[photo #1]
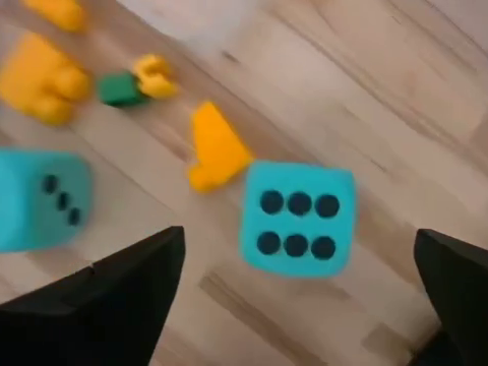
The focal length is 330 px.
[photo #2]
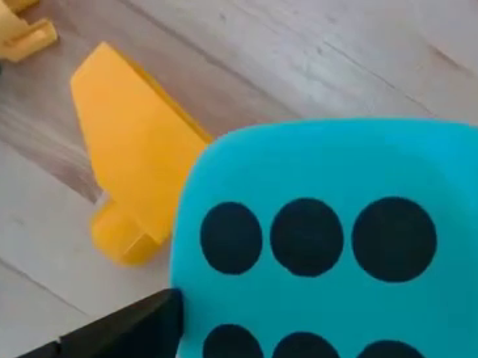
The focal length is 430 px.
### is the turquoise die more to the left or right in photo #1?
left

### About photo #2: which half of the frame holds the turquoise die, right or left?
right

